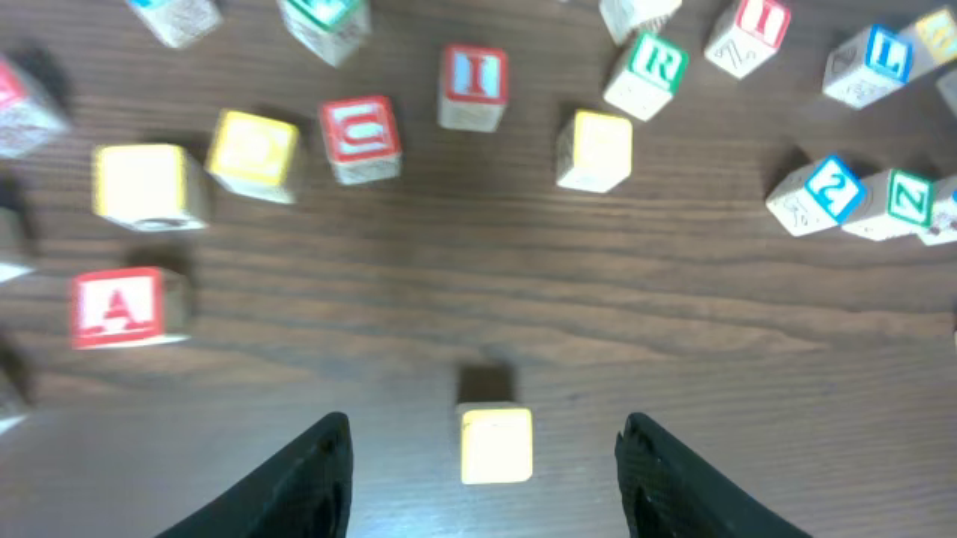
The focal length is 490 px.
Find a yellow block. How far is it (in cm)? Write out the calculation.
Position in the image: (497, 428)
Edges: (496, 410), (496, 483)
Apparent size = 483 - 410 = 73 px
Physical size ~ 3.1 cm
Depth = focal length * physical size / apparent size = 490 * 3.1 / 73 = 20.8 cm
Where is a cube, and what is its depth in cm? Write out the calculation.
Position in the image: (652, 62)
Edges: (618, 62), (676, 91)
Apparent size = sqrt((676 - 618)**2 + (91 - 62)**2) = 65 px
Physical size ~ 3.4 cm
Depth = focal length * physical size / apparent size = 490 * 3.4 / 65 = 25.6 cm
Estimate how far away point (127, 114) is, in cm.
23.5
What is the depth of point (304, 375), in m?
0.231
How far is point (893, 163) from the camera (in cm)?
31.3
